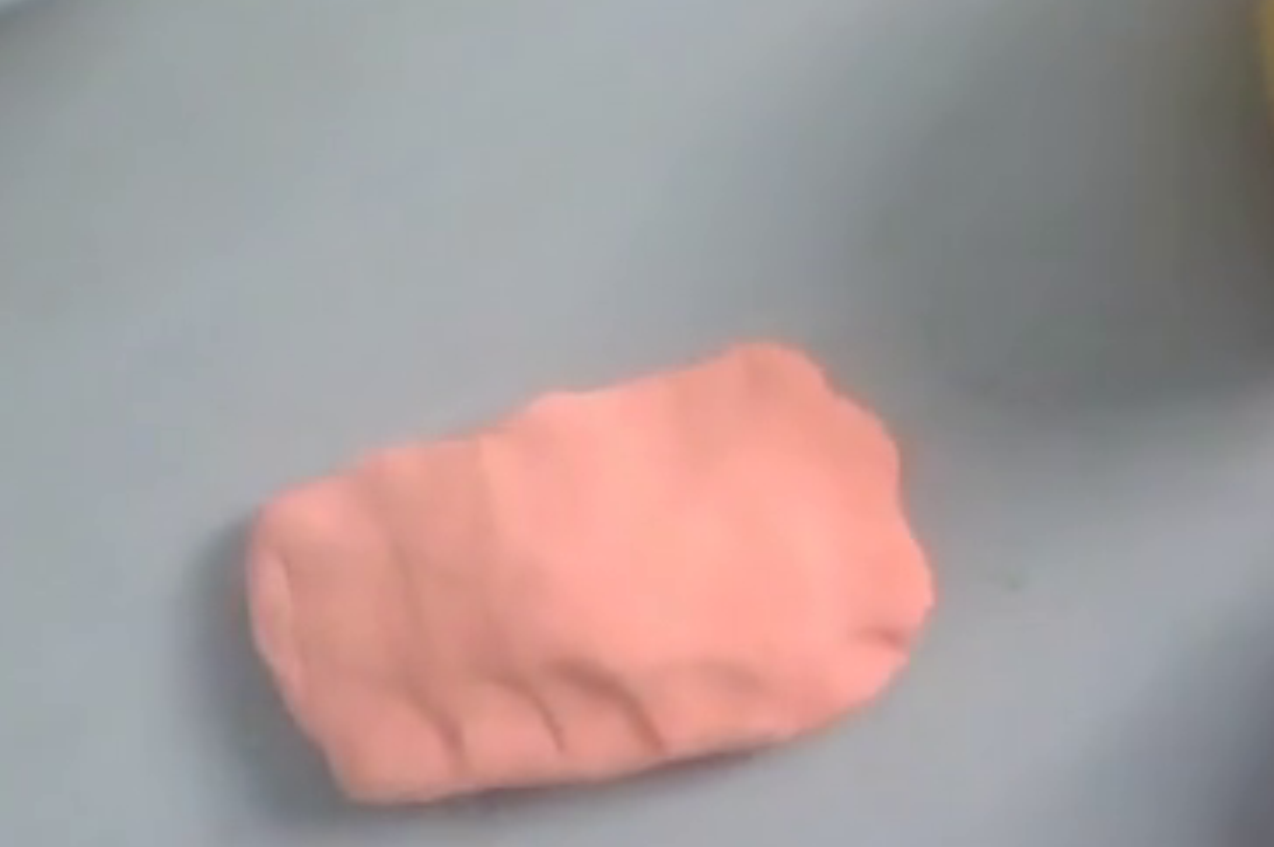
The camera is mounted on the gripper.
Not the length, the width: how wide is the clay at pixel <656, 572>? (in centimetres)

4.3 centimetres

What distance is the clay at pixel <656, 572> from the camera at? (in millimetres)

190 millimetres

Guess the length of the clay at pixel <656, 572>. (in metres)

0.073 metres

